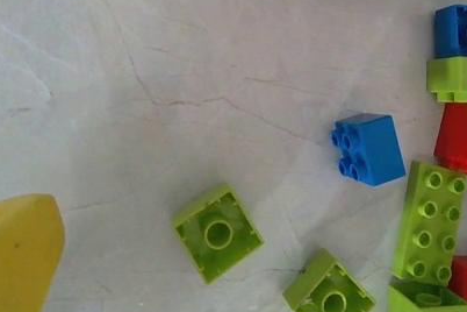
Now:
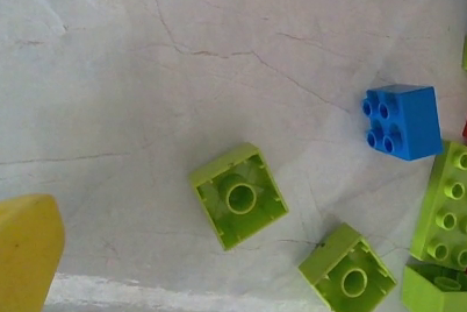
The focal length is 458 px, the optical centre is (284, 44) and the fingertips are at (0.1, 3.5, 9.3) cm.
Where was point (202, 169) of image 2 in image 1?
[184, 209]
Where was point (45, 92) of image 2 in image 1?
[37, 152]
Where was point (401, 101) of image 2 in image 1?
[361, 132]
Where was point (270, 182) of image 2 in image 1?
[244, 217]
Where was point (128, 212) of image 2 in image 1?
[119, 255]
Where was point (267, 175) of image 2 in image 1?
[241, 211]
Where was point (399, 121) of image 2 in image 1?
[361, 150]
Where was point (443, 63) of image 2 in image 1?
[407, 89]
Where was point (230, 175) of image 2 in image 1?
[209, 213]
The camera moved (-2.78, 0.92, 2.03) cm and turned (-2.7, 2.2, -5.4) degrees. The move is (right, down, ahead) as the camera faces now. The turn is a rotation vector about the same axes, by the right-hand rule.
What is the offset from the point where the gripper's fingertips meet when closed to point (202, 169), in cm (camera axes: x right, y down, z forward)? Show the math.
Match in image 1: (184, 209)
Lens distortion: small
Corrected for the turn = (184, 209) rotated by (2.7, -2.2, 5.4) degrees = (153, 176)
Disparity in x = 153 - 202 = -49 px
Pixels from centre = 153 - 284 = -131 px
Depth = (focal length * move right - pixels from centre * move ahead) / disparity = (458 * (-2.78) - (-131) * 2.03) / (-49) = (-1273.24 - (-265.93)) / (-49) = -1007.31 / (-49) = 20.6 cm
Right of the camera = (x - centre x) * depth / focal length = (202 - 284) * 20.6 / 458 = -3.7 cm
Down from the camera = (y - centre y) * depth / focal length = (169 - 44) * 20.6 / 458 = 5.6 cm
From the fingertips = (right, down, depth) - fingertips = (-3.7, 5.6, 20.6) - (0.1, 3.5, 9.3) = (-3.8, 2.1, 11.3) cm
Is that point where the fingertips would close? no
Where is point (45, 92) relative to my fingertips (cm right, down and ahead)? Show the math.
Match in image 1: (37, 152)
Lens distortion: small
Corrected for the turn = (37, 152) rotated by (2.7, -2.2, 5.4) degrees = (8, 107)
Disparity in x = 8 - 45 = -37 px
Pixels from centre = 8 - 284 = -276 px
Depth = (focal length * move right - pixels from centre * move ahead) / disparity = (458 * (-2.78) - (-276) * 2.03) / (-37) = (-1273.24 - (-560.28)) / (-37) = -712.96 / (-37) = 19.3 cm
Right of the camera = (x - centre x) * depth / focal length = (45 - 284) * 19.3 / 458 = -10.1 cm
Down from the camera = (y - centre y) * depth / focal length = (92 - 44) * 19.3 / 458 = 2.0 cm
From the fingertips = (right, down, depth) - fingertips = (-10.1, 2.0, 19.3) - (0.1, 3.5, 9.3) = (-10.2, -1.5, 10.0) cm
Is that point where the fingertips would close? no
